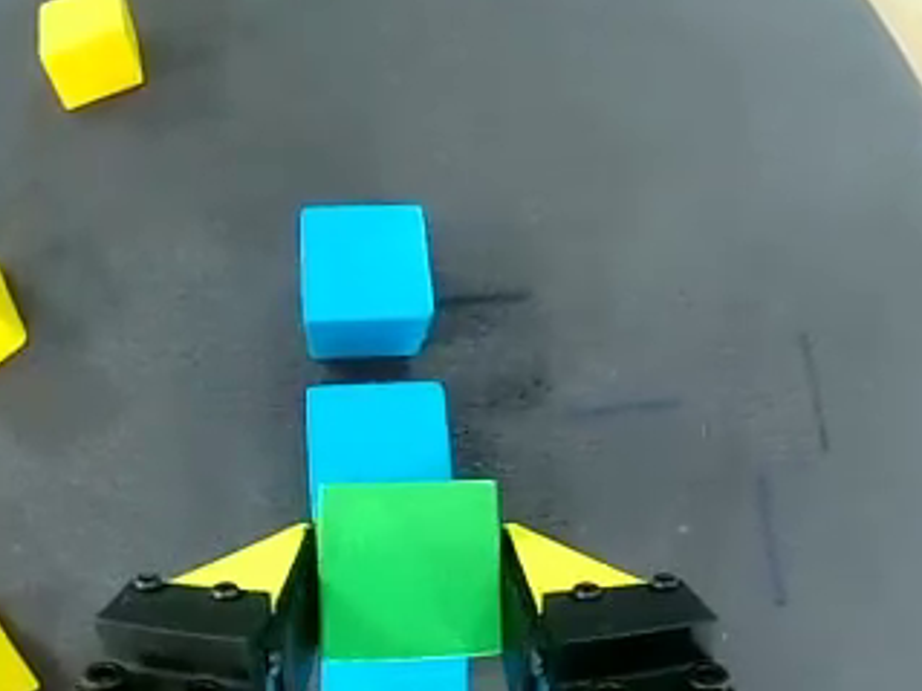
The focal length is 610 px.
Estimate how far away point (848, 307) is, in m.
0.180
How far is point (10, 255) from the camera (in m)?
0.159
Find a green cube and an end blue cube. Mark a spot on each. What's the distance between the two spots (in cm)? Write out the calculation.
Green cube: at (406, 550), depth ≈ 8.9 cm
End blue cube: at (368, 296), depth ≈ 13.6 cm
Gap across the image ≈ 4.2 cm
Depth gap = 13.6 - 8.9 = 4.7 cm
Straight-line distance = √(gap across the image² + depth gap²) = √(4.2² + 4.7²) = 6.3 cm
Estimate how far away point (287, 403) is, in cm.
15.3
